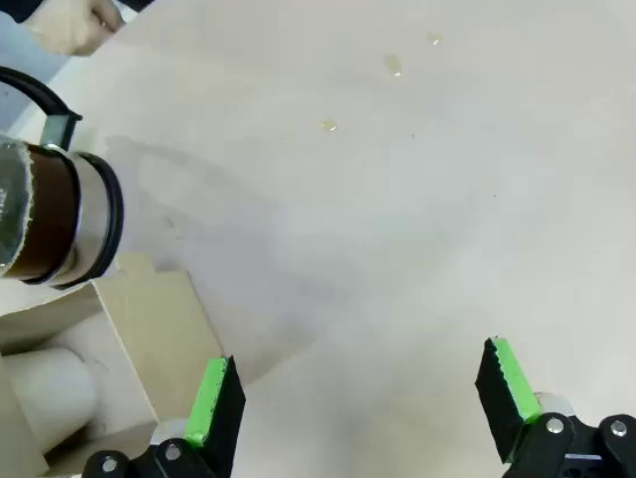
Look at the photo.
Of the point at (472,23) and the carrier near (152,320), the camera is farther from the point at (472,23).
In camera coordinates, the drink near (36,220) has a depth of 0.182 m.
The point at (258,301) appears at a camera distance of 0.244 m.
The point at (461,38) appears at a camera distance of 0.236 m.
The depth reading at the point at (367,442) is 0.225 m.
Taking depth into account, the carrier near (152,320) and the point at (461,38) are 0.244 m apart.
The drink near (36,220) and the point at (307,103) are 0.171 m apart.
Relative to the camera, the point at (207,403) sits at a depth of 0.109 m.
